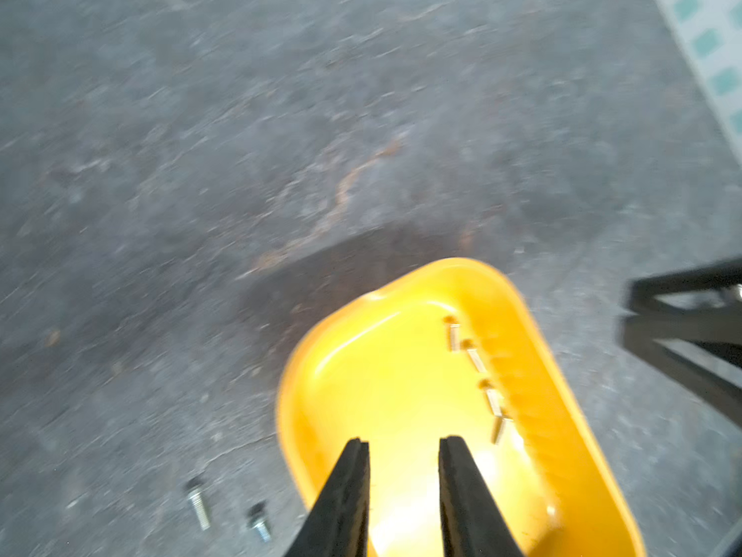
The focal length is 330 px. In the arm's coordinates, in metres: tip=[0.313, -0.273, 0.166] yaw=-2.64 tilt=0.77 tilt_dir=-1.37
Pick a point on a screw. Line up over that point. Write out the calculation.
Screw: pixel (193, 487)
Where the gripper would land: (337, 405)
Gap right in the image ≈ -0.085 m
Gap up in the image ≈ -0.043 m
Image right, in the arm's axes = (cos(yaw), sin(yaw)) = (cos(-2.64), sin(-2.64)) = (-0.877, -0.481)
Image up, in the arm's axes = (-sin(yaw), cos(yaw)) = (0.481, -0.877)
Move = gap right · image right + gap up · image up = -0.085 · (-0.877, -0.481) + (-0.043) · (0.481, -0.877) = (0.054, 0.079) m
Target = tip + move = (0.313, -0.273) + (0.054, 0.079) = (0.367, -0.194) m
Distance to move = √(0.054² + 0.079²) = 0.096 m
Already lined up (within 0.02 m)? 0.096 ≥ 0.02, so no
